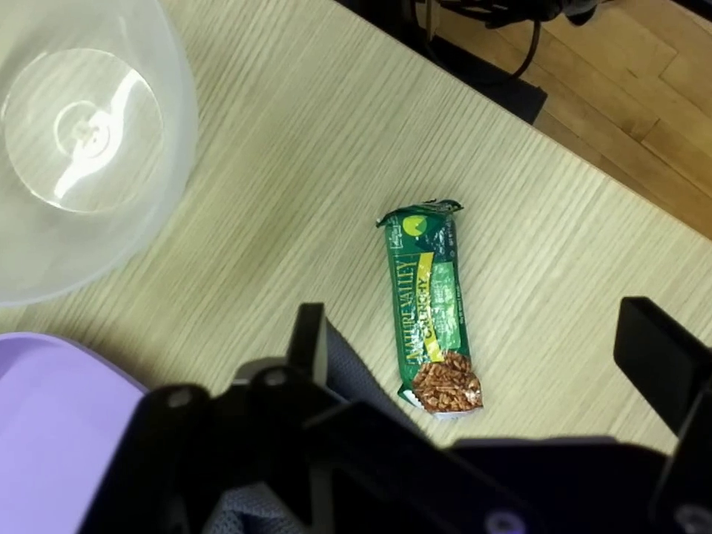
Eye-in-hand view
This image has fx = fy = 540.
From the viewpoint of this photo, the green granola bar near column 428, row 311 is 33cm away.
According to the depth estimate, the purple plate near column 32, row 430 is 37cm from the camera.
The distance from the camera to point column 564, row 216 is 34cm.
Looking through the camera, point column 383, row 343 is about 35cm away.
